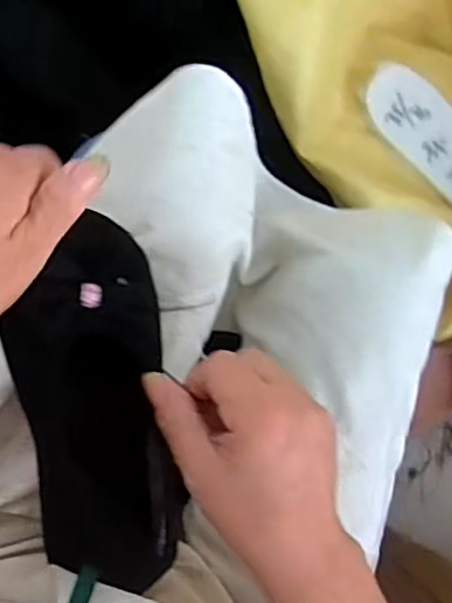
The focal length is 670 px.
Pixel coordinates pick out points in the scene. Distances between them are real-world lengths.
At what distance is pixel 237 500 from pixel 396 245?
230 mm

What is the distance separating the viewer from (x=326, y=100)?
661 mm

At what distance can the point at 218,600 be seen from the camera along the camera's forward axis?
0.430 metres

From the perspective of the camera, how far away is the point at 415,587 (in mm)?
710

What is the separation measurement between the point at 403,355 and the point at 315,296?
2.85 inches

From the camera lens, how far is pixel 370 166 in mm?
653

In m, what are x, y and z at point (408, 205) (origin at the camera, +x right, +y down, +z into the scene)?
(0.164, -0.086, 0.630)

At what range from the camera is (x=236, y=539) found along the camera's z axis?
331 millimetres

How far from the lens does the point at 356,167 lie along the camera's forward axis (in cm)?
63.9

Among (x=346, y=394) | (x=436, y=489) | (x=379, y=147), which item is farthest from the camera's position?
(x=436, y=489)

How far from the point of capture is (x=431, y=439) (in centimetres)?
97.2

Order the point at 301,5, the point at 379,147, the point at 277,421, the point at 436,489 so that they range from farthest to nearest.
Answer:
the point at 436,489
the point at 379,147
the point at 301,5
the point at 277,421

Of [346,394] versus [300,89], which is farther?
[300,89]

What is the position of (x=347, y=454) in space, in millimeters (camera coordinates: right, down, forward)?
(80, 103, 453)

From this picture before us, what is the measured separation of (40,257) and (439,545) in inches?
32.91

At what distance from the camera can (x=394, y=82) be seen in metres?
0.696

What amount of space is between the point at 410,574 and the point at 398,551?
0.046m

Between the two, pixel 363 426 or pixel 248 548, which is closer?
pixel 248 548

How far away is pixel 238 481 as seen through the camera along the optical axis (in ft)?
1.074

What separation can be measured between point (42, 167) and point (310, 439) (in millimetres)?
186

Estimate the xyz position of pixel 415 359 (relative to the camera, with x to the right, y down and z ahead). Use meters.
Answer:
(0.131, 0.041, 0.479)

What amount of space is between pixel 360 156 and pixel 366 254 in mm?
212
